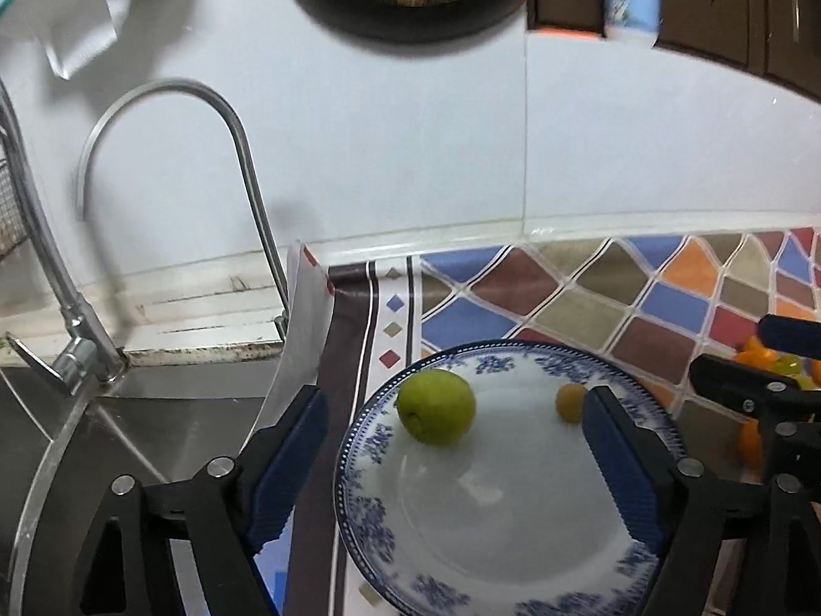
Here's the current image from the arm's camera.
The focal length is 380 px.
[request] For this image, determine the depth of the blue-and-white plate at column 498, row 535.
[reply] 180mm
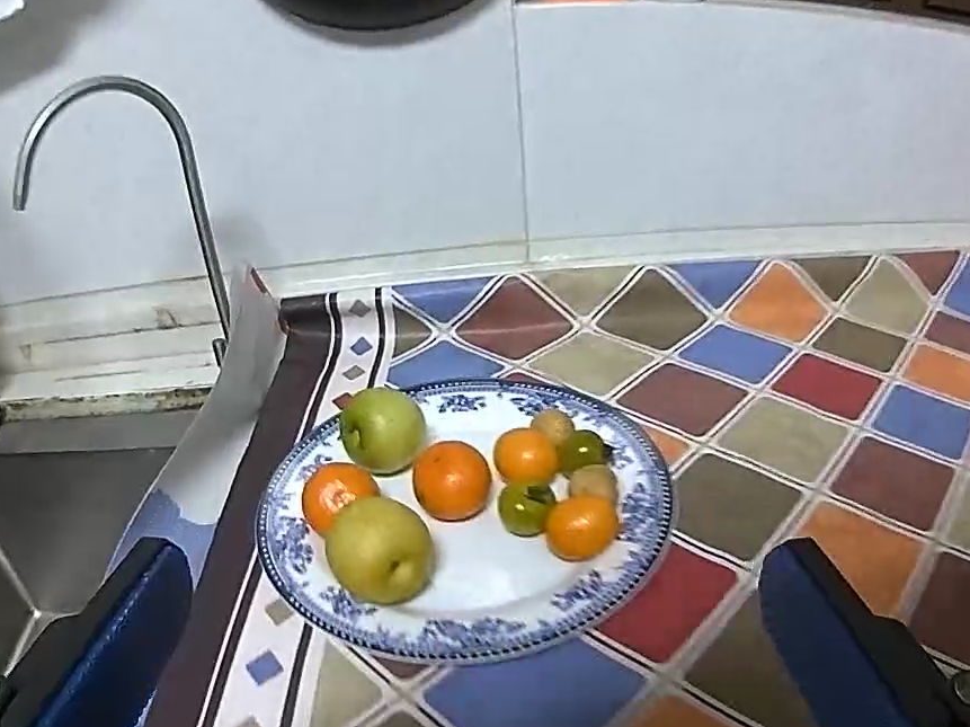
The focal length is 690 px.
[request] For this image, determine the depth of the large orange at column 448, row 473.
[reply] 347mm
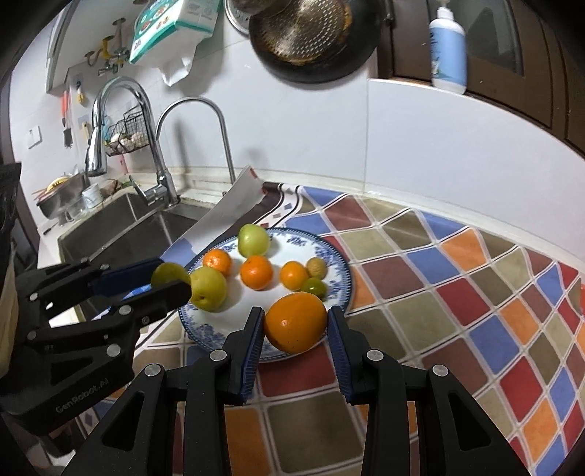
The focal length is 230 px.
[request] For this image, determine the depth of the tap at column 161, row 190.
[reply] 509mm
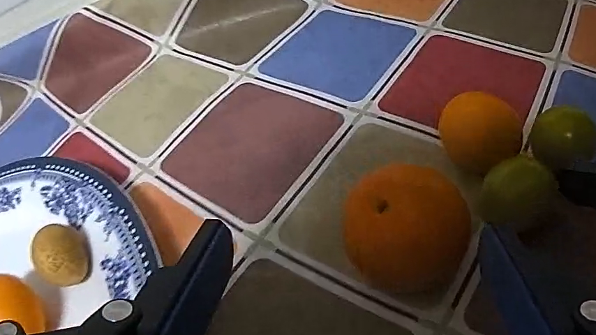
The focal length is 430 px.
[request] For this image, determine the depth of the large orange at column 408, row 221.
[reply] 125mm
